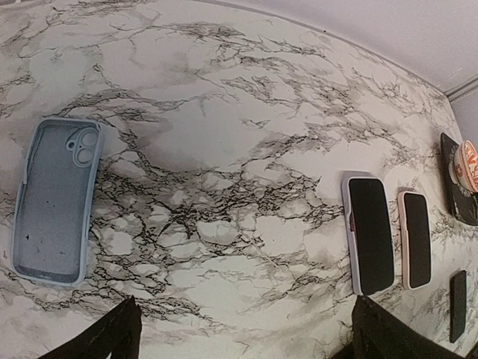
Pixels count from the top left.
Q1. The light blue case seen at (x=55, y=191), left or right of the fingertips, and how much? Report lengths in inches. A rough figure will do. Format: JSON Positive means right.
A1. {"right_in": -7}

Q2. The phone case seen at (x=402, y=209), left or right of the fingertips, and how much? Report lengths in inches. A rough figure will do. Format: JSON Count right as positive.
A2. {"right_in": 9}

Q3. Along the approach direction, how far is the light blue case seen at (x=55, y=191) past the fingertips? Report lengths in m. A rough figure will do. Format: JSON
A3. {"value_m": 0.10}

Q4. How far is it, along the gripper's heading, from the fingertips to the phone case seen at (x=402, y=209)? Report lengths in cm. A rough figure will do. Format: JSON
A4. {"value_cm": 22}

